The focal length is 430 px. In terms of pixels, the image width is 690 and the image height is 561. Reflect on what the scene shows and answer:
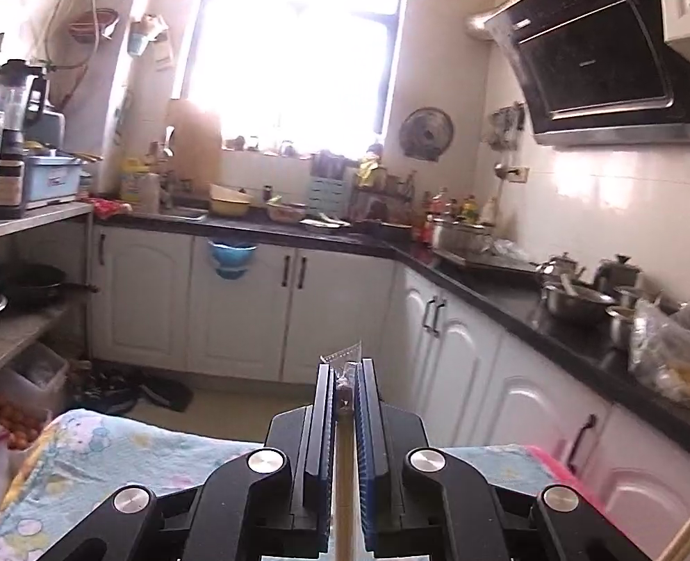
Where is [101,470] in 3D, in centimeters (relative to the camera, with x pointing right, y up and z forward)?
(-30.6, -24.1, 43.8)

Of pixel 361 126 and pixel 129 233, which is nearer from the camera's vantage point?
pixel 129 233

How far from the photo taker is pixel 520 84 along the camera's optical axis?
1.575 metres

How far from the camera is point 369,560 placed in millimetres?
399

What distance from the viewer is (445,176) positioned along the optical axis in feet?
7.315

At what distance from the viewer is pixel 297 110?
2.147m

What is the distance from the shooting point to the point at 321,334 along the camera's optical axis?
176.1cm

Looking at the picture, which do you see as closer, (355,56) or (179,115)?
(179,115)

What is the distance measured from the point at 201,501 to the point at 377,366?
182.4 centimetres

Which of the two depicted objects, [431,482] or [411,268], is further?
[411,268]

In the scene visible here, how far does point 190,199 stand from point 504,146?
156.6cm

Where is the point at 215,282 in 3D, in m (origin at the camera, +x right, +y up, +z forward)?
(-0.503, -0.008, 1.622)

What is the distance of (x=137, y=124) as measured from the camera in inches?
74.26

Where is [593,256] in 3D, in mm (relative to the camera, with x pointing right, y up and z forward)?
(888, 86, 1351)

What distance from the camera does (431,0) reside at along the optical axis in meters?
2.060

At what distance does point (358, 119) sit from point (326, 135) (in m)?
0.200

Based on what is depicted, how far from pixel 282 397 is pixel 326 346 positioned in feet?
0.978

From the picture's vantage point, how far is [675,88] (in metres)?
0.834

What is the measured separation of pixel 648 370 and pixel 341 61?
2145 mm

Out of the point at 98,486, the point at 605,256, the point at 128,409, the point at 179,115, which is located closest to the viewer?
the point at 98,486

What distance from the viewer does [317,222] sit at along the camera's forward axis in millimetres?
1978

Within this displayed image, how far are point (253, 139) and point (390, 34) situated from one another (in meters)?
0.997

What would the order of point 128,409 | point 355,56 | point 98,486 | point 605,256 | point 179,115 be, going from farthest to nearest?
point 355,56 → point 179,115 → point 128,409 → point 605,256 → point 98,486
